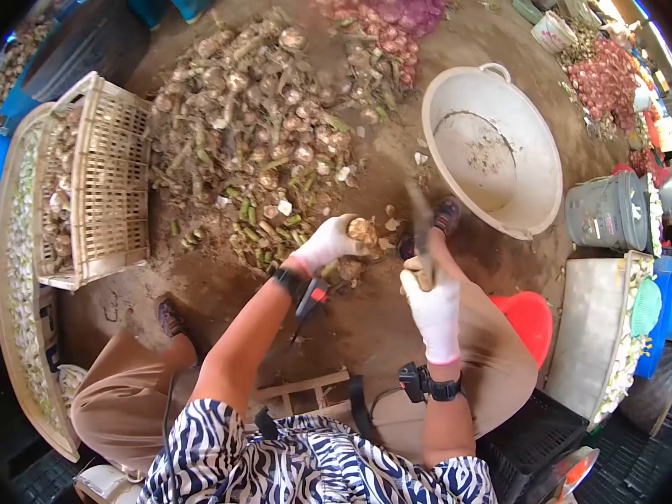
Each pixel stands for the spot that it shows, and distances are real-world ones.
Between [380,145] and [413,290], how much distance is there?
1.734 feet

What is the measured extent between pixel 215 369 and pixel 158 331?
1.848 feet

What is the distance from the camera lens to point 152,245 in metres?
0.666

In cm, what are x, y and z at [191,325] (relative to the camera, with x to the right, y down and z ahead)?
(-41.7, 21.0, 63.7)

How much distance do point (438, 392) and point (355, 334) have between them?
0.388 meters

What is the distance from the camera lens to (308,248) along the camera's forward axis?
0.424 metres

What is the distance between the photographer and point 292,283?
1.346 feet

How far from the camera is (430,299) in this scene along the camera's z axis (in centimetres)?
30.3

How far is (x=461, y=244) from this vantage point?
685 mm

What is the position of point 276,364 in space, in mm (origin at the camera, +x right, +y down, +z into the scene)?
(-169, 319, 672)

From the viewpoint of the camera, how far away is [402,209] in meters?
0.708

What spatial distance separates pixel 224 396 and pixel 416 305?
0.281 metres

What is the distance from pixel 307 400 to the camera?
0.661 m

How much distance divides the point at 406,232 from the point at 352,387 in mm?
423

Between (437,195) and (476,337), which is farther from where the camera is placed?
(437,195)

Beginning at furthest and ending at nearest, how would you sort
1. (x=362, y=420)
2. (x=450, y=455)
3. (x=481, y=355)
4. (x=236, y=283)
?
1. (x=236, y=283)
2. (x=362, y=420)
3. (x=481, y=355)
4. (x=450, y=455)

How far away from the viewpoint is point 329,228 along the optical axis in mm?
439

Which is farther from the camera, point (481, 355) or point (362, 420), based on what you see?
point (362, 420)

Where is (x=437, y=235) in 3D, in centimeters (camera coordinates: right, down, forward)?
(24.8, -4.2, 59.7)

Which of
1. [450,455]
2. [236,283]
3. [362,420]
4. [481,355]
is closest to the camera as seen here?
[450,455]

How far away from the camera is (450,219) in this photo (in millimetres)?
670

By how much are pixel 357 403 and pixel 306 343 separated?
244 mm
